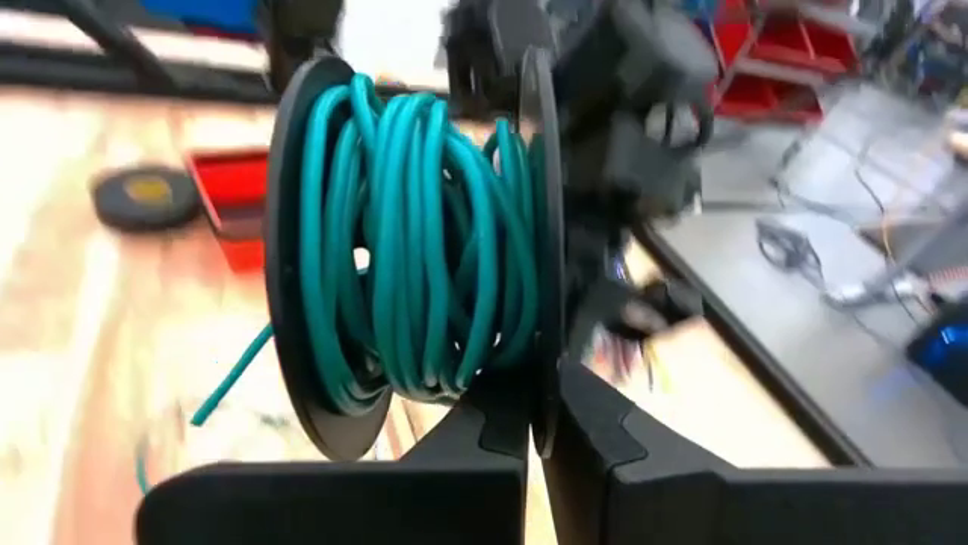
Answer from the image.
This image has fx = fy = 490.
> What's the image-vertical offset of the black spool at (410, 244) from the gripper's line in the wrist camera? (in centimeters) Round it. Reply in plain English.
Offset is 3 centimeters up.
